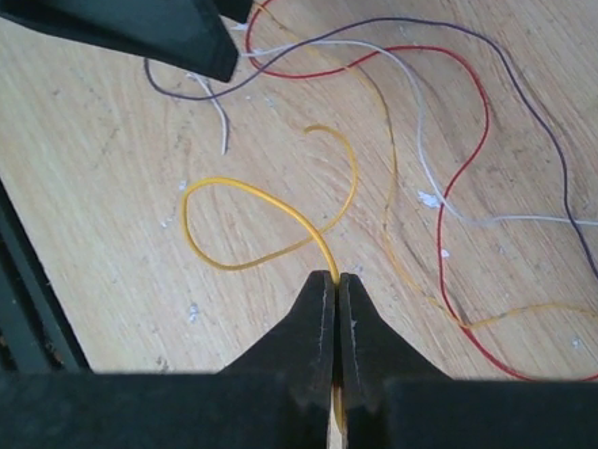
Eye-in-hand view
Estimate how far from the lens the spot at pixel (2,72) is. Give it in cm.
The spot at pixel (2,72) lies at roughly 42.7cm from the camera.
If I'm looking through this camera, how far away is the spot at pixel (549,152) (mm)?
Seen from the camera, the spot at pixel (549,152) lies at a depth of 321mm.
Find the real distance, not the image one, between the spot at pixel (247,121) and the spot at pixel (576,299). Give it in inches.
A string stretched from the spot at pixel (247,121) to the spot at pixel (576,299) would measure 9.5in.
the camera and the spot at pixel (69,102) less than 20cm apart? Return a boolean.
false
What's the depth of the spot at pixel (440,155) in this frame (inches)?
The estimated depth of the spot at pixel (440,155) from the camera is 13.3in.
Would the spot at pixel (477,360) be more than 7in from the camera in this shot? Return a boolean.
true
